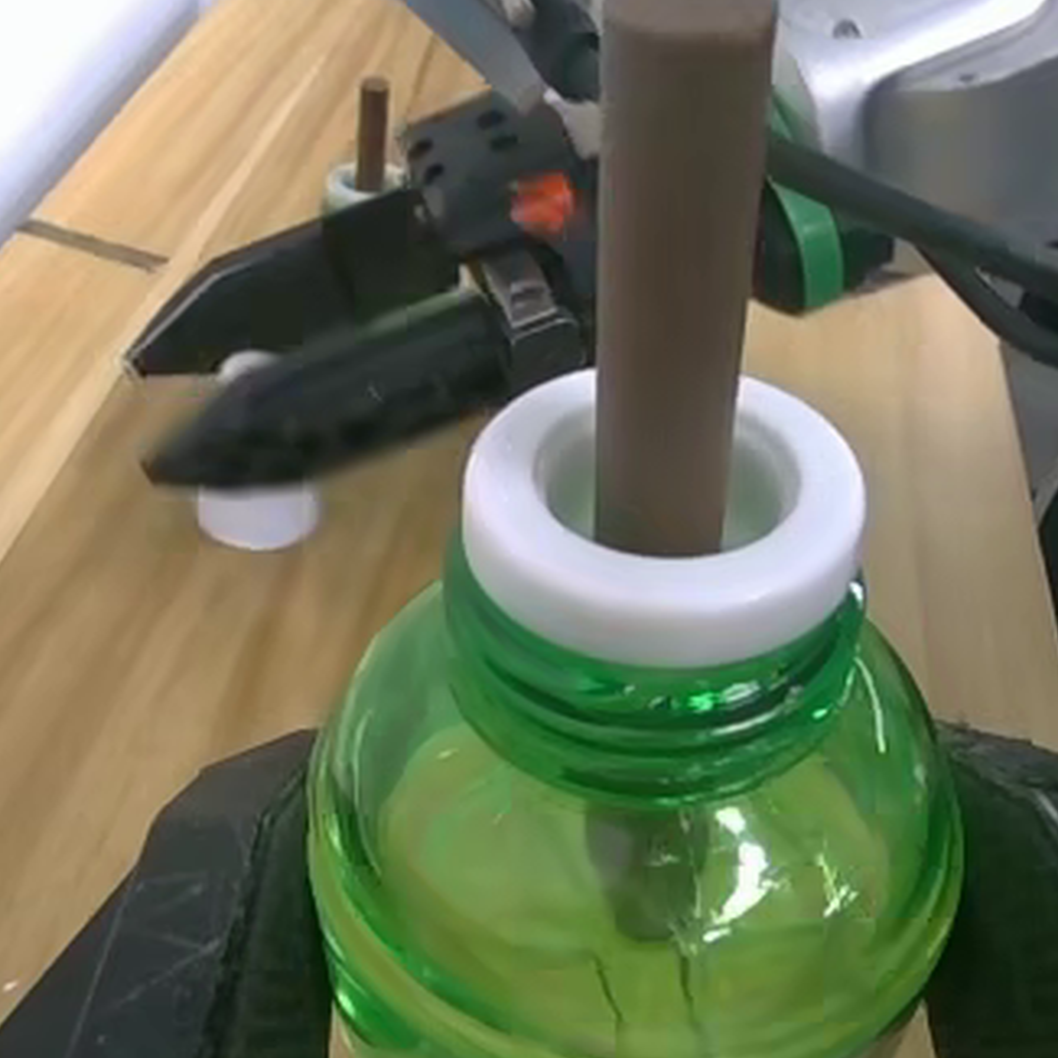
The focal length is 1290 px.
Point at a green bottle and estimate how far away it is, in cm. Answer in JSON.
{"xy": [636, 821], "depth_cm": 7.0}
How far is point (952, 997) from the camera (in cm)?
8.4
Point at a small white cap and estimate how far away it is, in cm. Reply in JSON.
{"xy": [730, 607], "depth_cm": 6.2}
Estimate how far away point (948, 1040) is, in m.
0.085
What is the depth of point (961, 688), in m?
0.290
